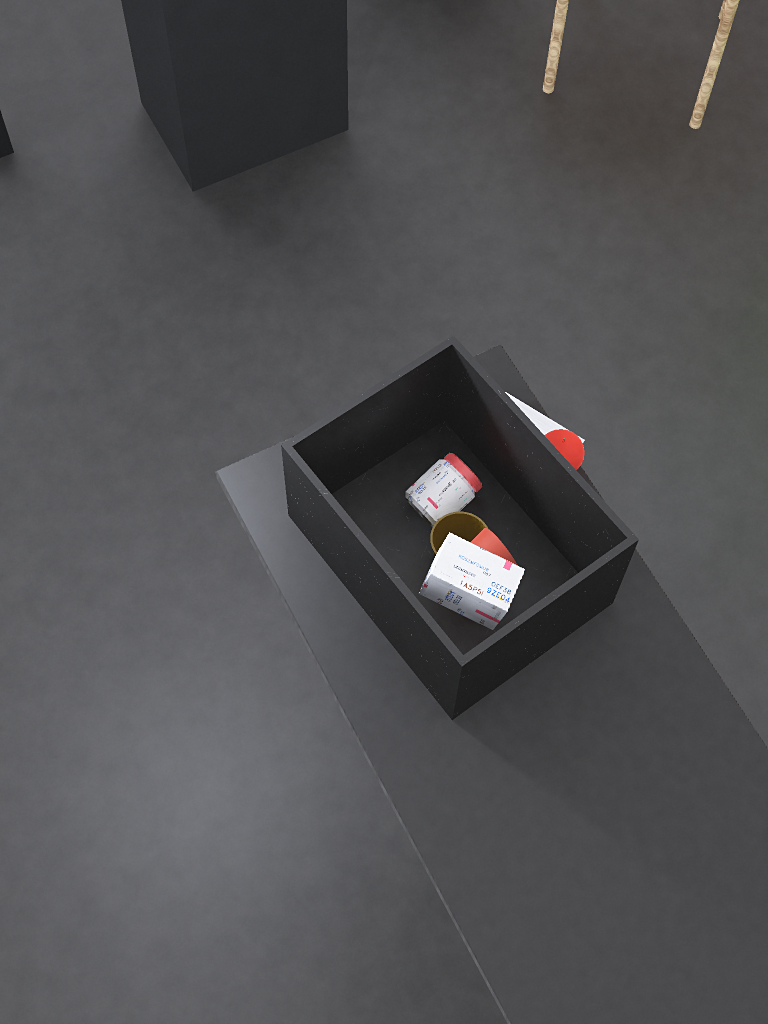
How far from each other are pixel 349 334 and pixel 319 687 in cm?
85.8

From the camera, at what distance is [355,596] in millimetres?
2090

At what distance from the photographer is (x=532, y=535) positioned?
214.6 cm

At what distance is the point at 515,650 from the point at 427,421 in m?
0.427

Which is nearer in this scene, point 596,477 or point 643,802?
point 643,802

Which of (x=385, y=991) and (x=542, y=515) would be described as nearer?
(x=542, y=515)

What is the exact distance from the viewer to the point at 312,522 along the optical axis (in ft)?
6.750

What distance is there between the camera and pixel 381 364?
10.732 ft

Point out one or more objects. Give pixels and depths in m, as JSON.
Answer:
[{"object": "box", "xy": [472, 581], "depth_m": 1.889}]

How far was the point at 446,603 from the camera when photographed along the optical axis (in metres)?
1.934

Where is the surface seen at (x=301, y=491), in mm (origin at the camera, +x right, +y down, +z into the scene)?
(-116, -29, 2011)

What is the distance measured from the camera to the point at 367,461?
216.4cm

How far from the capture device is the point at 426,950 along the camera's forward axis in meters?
2.700

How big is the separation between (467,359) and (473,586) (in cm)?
34.4

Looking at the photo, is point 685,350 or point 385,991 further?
point 685,350

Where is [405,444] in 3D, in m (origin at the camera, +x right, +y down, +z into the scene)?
(0.033, -0.104, 2.206)

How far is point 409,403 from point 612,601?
414mm

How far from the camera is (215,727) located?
2.886 metres
